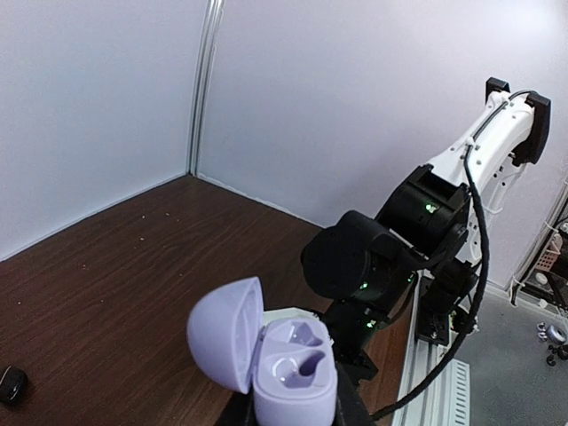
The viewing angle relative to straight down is 62 deg.
